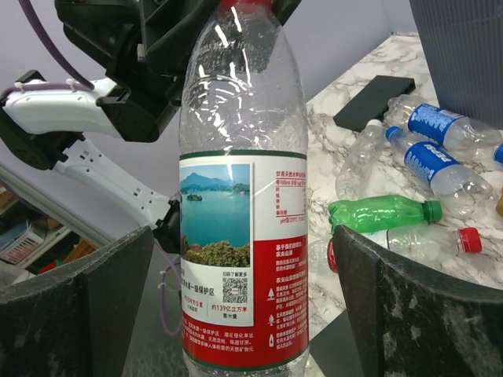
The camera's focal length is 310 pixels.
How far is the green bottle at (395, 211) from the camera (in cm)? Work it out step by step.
Physical size ≈ 15.8 cm
Edges: (329, 219), (440, 206)
Apparent size = √((440 − 329)² + (219 − 206)²) = 112 px
Distance = focal length × physical size ÷ apparent size = 310 × 15.8 ÷ 112 = 43.7 cm
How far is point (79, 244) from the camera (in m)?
2.291
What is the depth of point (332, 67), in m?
0.900
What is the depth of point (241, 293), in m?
0.118
